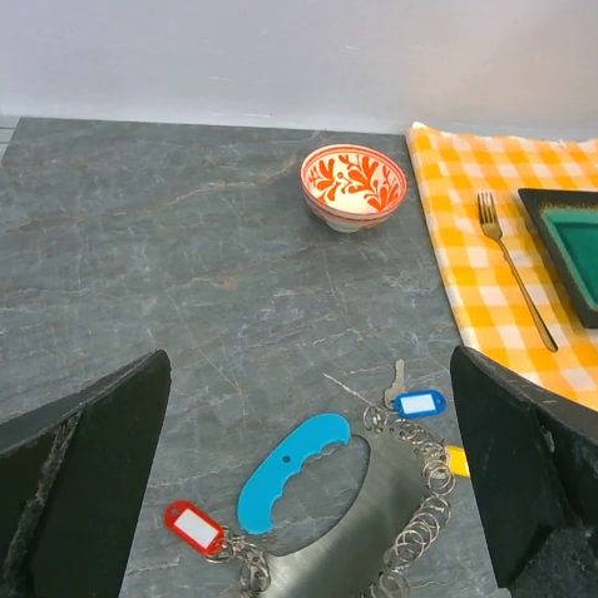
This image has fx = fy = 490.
1. Suppose the blue-tagged key at (419, 403) gets carried past the red-tagged key at (194, 527) to its far side. Would it go left or right across the image?
left
2. Turn the image a quarter turn anticlockwise: which of the red-tagged key at (194, 527) or the blue-tagged key at (419, 403) is then nearer the left-hand edge?
the blue-tagged key
3. If the red-tagged key at (194, 527) slid into the blue-tagged key at (419, 403), which way would the blue-tagged key at (419, 403) get knocked from the camera's view, left or right?
right
